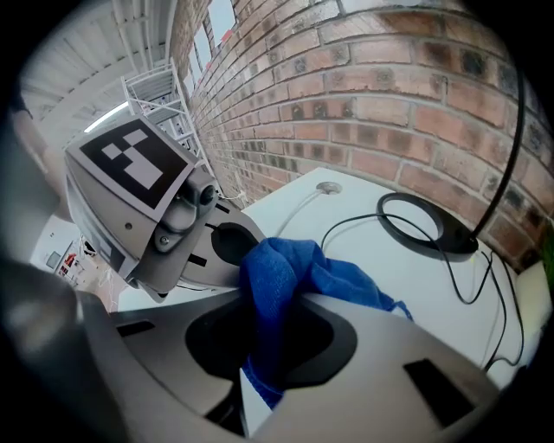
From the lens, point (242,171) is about 863 millimeters away.
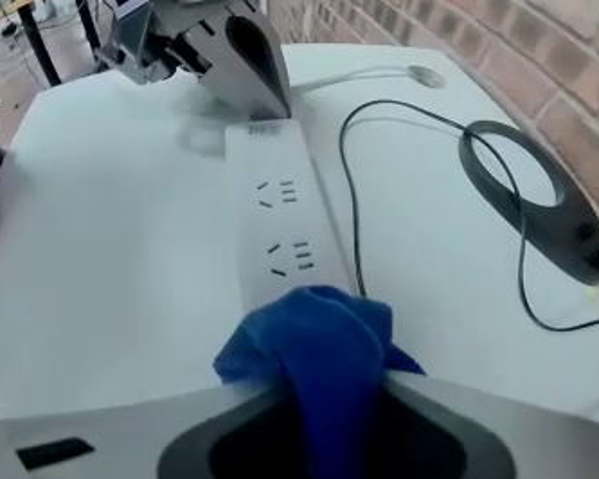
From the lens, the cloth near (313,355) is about 93 millimeters away.
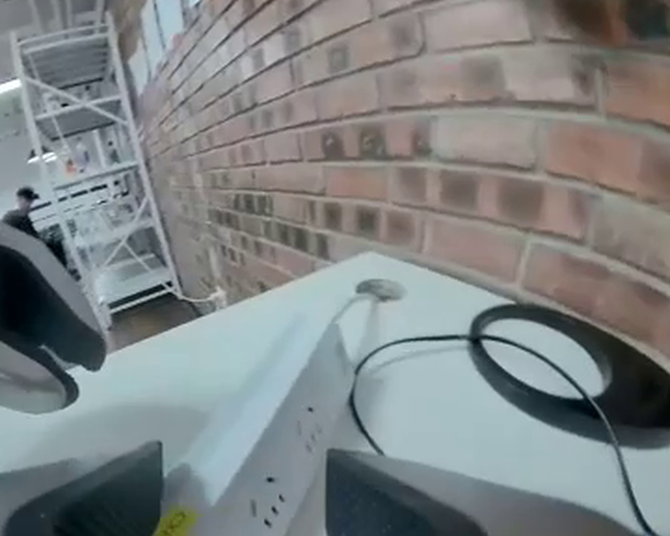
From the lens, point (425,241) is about 388 millimeters away.
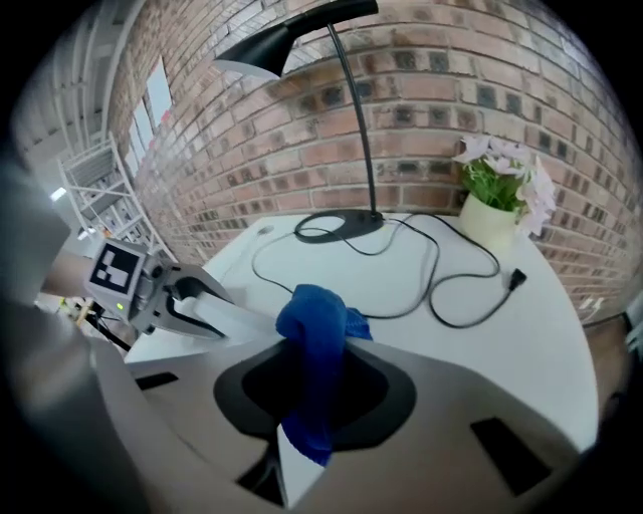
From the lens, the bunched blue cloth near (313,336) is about 78 millimeters away.
